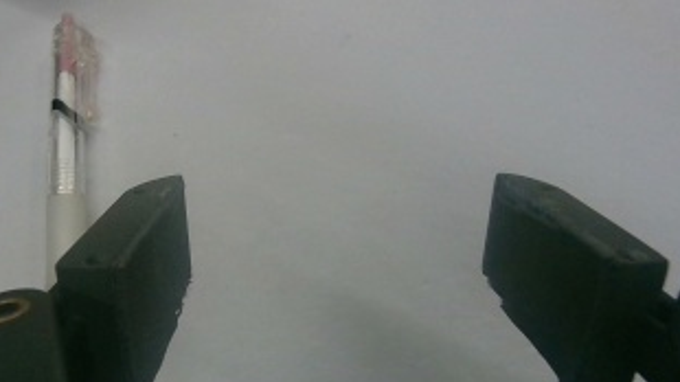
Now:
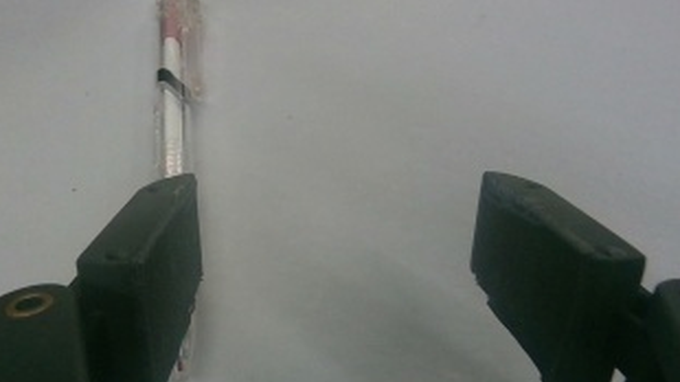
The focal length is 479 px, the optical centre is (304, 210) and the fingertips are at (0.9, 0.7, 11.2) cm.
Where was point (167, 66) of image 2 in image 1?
[61, 97]
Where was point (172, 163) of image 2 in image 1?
[62, 181]
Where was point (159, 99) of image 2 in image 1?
[52, 126]
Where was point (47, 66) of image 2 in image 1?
out of view
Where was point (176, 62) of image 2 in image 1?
[70, 93]
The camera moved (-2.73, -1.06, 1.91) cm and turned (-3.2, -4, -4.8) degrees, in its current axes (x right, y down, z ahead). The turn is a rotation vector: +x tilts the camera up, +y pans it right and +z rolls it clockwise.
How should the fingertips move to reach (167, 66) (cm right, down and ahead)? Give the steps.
Match in image 1: (61, 97)
Lens distortion: small
Without the rotation = (61, 97) rotated by (3.2, 4, 4.8) degrees = (109, 54)
Disparity in x = 109 - 167 = -58 px
Pixels from centre = 109 - 304 = -195 px
Depth = (focal length * move right - pixels from centre * move ahead) / disparity = (479 * (-2.73) - (-195) * 1.91) / (-58) = (-1307.67 - (-372.45)) / (-58) = -935.22 / (-58) = 16.1 cm
Right of the camera = (x - centre x) * depth / focal length = (167 - 304) * 16.1 / 479 = -4.6 cm
Down from the camera = (y - centre y) * depth / focal length = (66 - 210) * 16.1 / 479 = -4.8 cm
Offset = (right, down, depth) - fingertips = (-4.6, -4.8, 16.1) - (0.9, 0.7, 11.2) = (-5.5, -5.5, 4.9) cm
Would the fingertips close on that exact spot? no
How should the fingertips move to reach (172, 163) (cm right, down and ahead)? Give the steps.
Match in image 1: (62, 181)
Lens distortion: small
Without the rotation = (62, 181) rotated by (3.2, 4, 4.8) degrees = (106, 137)
Disparity in x = 106 - 172 = -66 px
Pixels from centre = 106 - 304 = -198 px
Depth = (focal length * move right - pixels from centre * move ahead) / disparity = (479 * (-2.73) - (-198) * 1.91) / (-66) = (-1307.67 - (-378.18)) / (-66) = -929.49 / (-66) = 14.1 cm
Right of the camera = (x - centre x) * depth / focal length = (172 - 304) * 14.1 / 479 = -3.9 cm
Down from the camera = (y - centre y) * depth / focal length = (163 - 210) * 14.1 / 479 = -1.4 cm
Offset = (right, down, depth) - fingertips = (-3.9, -1.4, 14.1) - (0.9, 0.7, 11.2) = (-4.8, -2.1, 2.9) cm
Would the fingertips close on that exact spot? no
